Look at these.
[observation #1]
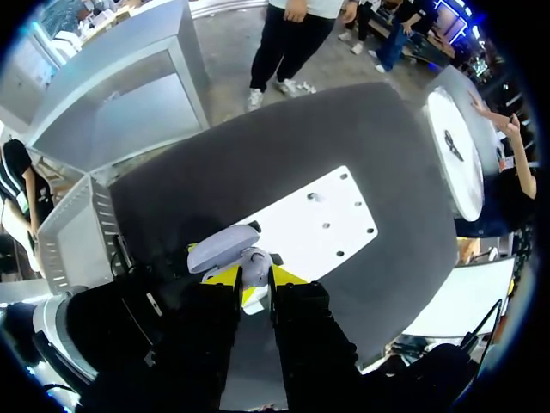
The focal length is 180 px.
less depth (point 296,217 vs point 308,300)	Point 308,300
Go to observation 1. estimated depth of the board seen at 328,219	30.5 centimetres
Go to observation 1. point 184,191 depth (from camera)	30.2 centimetres
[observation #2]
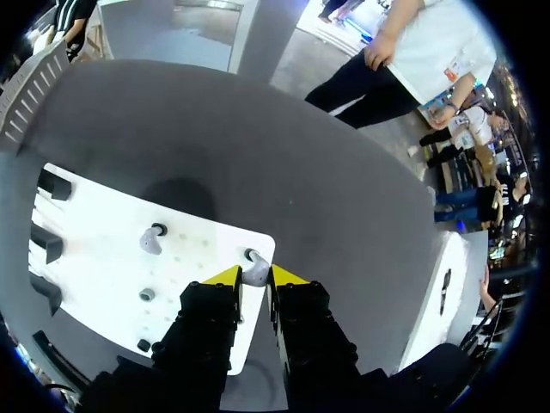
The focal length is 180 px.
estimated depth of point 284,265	16.0 centimetres
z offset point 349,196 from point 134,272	7.5 centimetres
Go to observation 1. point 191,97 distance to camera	71.1 centimetres
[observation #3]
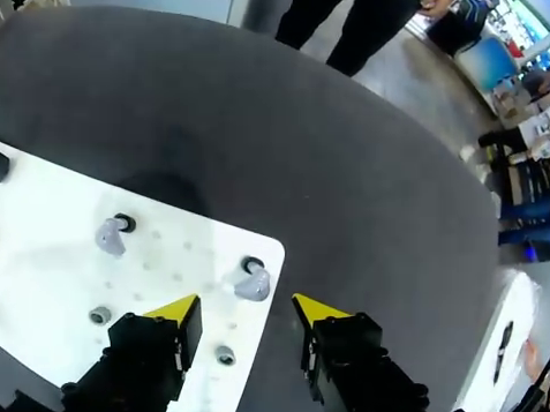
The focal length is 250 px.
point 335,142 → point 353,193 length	4.2 centimetres
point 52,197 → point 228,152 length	12.8 centimetres
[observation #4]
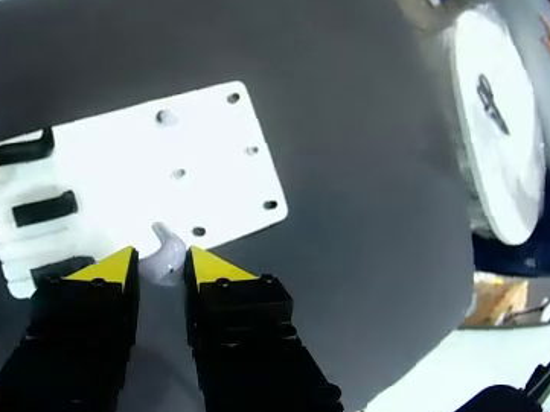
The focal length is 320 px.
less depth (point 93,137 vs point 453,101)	Point 93,137
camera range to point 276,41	35.9 centimetres
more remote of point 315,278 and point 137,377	Point 315,278
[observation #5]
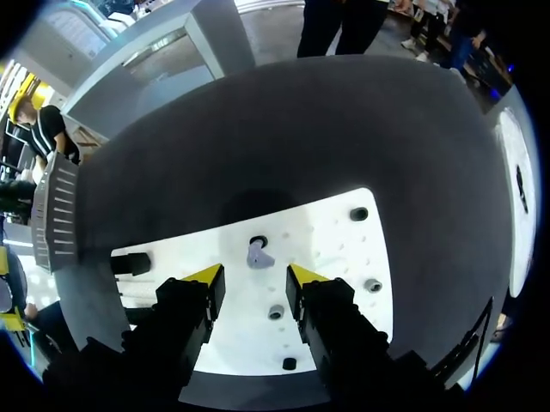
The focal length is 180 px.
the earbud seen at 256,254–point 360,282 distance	8.5 centimetres
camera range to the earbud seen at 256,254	12.7 centimetres
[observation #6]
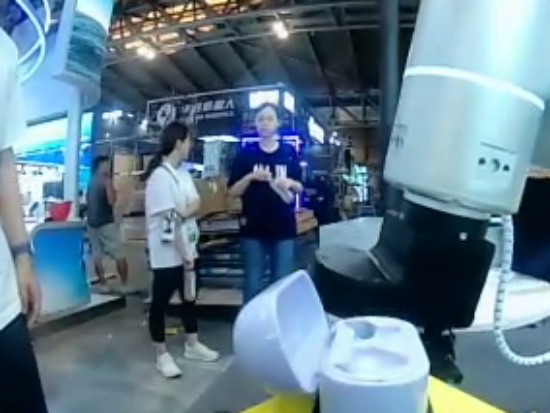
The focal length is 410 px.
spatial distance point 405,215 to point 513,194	7.2 centimetres
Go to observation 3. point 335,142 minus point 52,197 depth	7.5 centimetres
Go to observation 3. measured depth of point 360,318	8.4 centimetres
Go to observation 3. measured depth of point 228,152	15.9 centimetres
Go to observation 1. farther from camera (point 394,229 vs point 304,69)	Point 304,69
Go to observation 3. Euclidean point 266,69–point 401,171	14.9 centimetres
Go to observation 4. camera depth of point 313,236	36.6 centimetres
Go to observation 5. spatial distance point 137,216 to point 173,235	6.3 centimetres
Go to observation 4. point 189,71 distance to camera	31.2 centimetres
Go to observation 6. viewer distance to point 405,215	25.4 centimetres
